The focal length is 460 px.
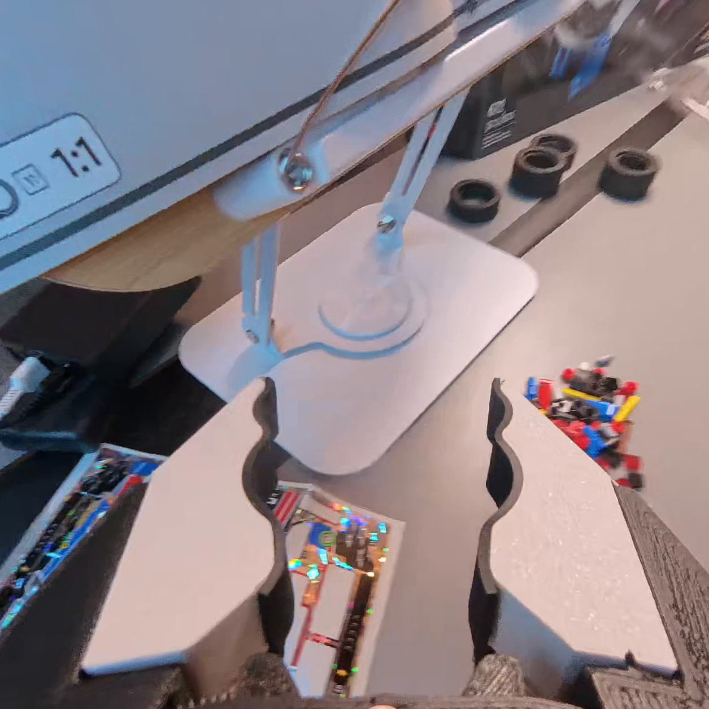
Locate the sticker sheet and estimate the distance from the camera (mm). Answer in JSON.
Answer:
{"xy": [340, 557], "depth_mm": 221}

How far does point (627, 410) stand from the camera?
26.1cm

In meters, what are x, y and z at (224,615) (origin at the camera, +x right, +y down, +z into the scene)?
(-0.019, 0.038, 0.062)

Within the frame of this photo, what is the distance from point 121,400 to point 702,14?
66.8 centimetres

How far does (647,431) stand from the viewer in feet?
0.842

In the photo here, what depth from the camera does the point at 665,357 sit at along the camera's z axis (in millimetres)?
291

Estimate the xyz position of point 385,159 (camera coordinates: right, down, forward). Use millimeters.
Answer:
(32, -178, 468)

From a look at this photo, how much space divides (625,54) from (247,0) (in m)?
0.507

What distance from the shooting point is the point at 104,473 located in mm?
265

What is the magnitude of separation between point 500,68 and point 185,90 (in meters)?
0.367

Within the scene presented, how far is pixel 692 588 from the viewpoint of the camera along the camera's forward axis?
6.3cm

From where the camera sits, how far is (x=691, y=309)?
31.7 cm

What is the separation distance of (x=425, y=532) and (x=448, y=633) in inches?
1.98

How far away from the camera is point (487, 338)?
30.8 cm

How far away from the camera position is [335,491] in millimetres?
248

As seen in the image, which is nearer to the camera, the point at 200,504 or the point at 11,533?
the point at 200,504
